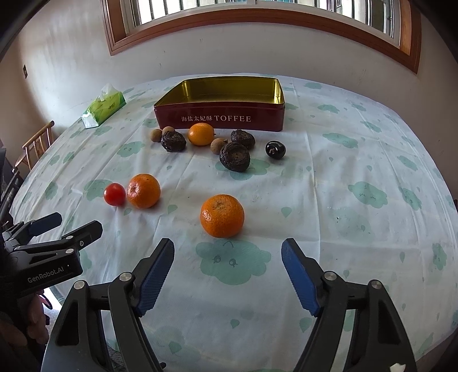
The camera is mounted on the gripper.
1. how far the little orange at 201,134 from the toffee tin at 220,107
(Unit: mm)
Around 59mm.
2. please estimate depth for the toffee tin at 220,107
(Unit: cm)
25.6cm, roughly.
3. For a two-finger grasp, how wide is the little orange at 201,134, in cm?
About 4.1cm.
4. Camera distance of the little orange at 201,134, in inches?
Maybe 9.6in.
